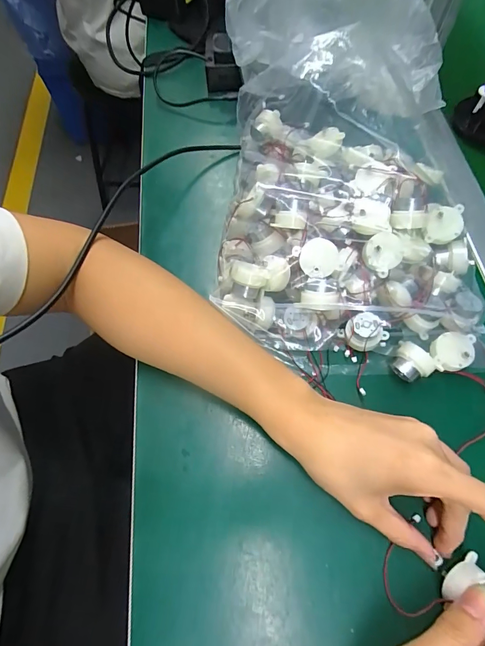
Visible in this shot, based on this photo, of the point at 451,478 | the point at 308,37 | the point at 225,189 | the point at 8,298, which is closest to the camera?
the point at 451,478

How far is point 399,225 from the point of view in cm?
30.9

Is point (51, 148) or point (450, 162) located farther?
point (51, 148)

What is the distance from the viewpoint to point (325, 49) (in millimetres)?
327

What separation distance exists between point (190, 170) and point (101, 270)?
19.9 centimetres

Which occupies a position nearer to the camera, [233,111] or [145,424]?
[145,424]

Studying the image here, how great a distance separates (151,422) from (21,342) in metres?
0.293

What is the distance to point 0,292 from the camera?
0.855 ft

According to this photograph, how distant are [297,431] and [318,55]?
33.4 cm

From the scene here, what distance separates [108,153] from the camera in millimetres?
1341

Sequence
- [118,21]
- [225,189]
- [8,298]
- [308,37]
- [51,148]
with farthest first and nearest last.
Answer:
1. [51,148]
2. [118,21]
3. [225,189]
4. [308,37]
5. [8,298]

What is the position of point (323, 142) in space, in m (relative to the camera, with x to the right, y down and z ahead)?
(0.079, -0.177, 0.350)

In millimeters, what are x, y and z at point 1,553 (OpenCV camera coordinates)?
(-217, 208, 321)

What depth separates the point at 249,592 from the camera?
10.16 inches

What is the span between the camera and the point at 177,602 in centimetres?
25.8

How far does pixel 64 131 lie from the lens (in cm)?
145.1

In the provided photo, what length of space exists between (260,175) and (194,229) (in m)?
0.093

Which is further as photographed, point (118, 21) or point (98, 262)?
point (118, 21)

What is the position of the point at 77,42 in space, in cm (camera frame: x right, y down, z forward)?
(-39.1, -66.4, 84.3)

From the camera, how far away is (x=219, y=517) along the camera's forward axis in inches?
11.10

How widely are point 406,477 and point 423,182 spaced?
0.907ft

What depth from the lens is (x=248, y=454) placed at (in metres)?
0.296

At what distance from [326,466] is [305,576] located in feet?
0.291
